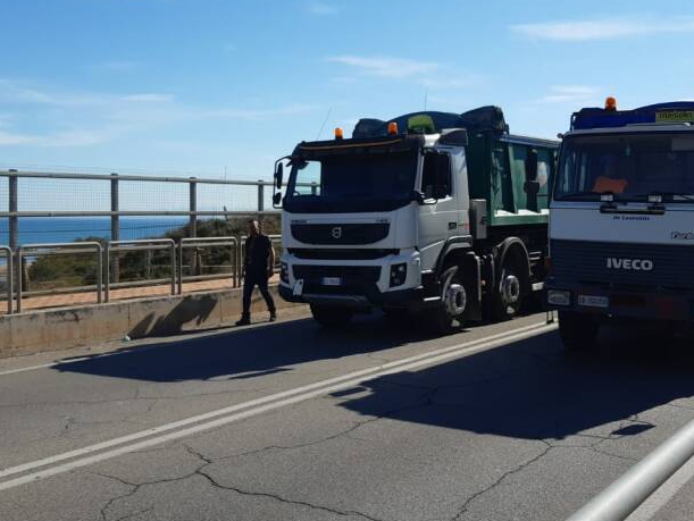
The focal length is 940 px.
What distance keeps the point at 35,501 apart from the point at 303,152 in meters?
8.77

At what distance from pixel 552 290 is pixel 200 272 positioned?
8.01 m

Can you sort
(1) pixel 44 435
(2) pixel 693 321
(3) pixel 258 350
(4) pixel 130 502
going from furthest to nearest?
(3) pixel 258 350 → (2) pixel 693 321 → (1) pixel 44 435 → (4) pixel 130 502

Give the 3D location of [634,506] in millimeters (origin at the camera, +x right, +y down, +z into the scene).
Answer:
(746, 640, 2459)

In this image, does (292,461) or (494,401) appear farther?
(494,401)

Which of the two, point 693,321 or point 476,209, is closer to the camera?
point 693,321

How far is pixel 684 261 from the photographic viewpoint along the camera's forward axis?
9.96 metres

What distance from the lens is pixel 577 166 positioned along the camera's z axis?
10.9m

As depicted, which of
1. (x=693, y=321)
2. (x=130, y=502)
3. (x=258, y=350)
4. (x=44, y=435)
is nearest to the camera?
(x=130, y=502)

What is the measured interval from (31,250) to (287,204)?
3782 mm

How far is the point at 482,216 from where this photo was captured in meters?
14.5

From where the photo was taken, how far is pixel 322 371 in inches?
423

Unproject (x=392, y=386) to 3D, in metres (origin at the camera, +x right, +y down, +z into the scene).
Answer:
(0.47, 1.30, 9.71)

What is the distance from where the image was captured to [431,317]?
13549mm

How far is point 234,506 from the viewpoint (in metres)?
5.78

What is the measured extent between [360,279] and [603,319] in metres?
3.42

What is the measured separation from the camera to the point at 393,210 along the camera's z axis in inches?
504

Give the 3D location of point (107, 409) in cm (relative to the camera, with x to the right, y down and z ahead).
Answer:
(-224, 139, 871)

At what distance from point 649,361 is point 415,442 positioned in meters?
4.94

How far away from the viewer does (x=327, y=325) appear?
14872 mm

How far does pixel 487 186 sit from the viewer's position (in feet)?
48.4

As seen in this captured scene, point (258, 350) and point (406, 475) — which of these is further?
point (258, 350)

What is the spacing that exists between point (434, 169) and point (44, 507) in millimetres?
8656
